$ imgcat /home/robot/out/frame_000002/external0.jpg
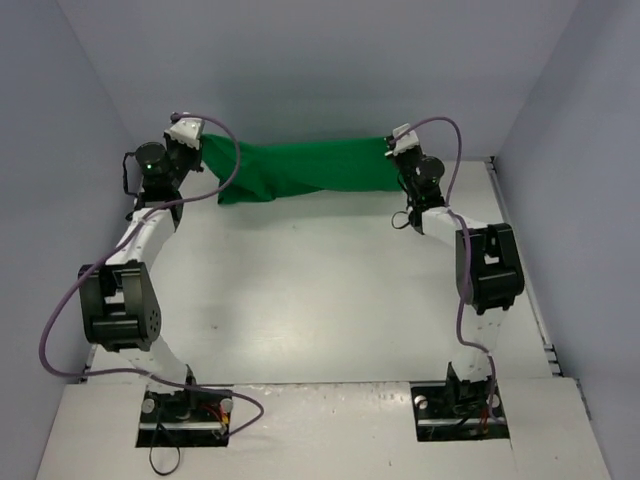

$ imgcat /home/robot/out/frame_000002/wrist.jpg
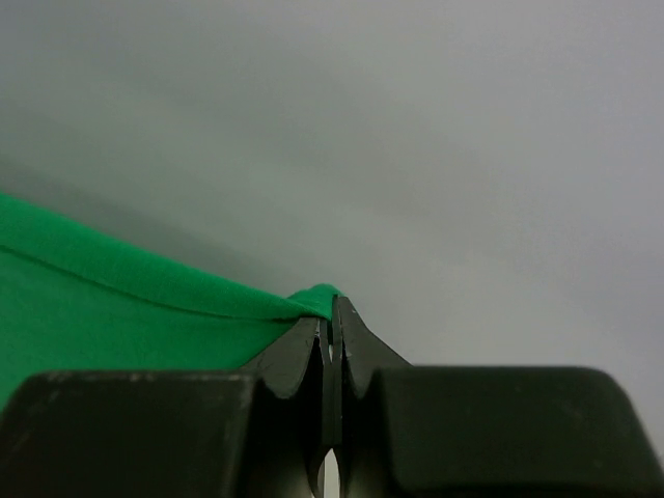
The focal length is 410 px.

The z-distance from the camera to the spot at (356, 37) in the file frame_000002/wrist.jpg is 0.27 meters.
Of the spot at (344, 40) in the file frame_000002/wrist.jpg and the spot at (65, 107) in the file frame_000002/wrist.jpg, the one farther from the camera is the spot at (65, 107) in the file frame_000002/wrist.jpg.
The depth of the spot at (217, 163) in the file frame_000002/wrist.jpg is 0.33 meters.
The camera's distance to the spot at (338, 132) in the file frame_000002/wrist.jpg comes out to 0.30 meters.
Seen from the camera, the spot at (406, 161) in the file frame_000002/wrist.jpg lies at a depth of 0.31 meters.
